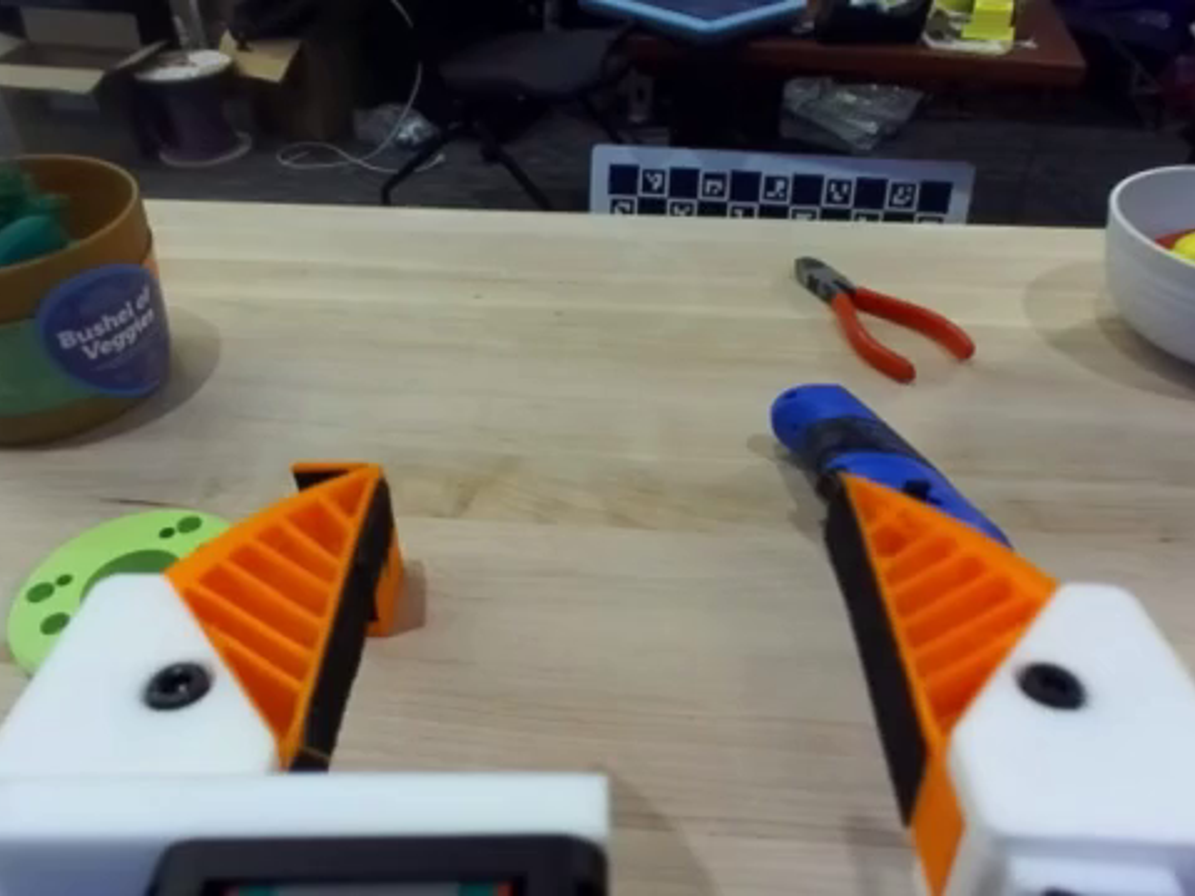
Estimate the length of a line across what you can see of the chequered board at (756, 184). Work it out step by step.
Physical size ≈ 63.5 cm
Endpoints: (590, 178), (968, 193)
Apparent size = √((968 − 590)² + (193 − 178)²) = 378 px
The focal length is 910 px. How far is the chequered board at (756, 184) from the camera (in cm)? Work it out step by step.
Distance from the camera = focal length × physical size / apparent size = 910 × 63.5 / 378 = 152.9 cm
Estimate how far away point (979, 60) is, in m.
1.273
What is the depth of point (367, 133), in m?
3.281
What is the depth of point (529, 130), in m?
3.186
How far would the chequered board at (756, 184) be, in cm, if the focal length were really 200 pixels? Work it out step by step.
Distance from the camera = focal length × physical size / apparent size = 200 × 63.5 / 378 = 33.6 cm
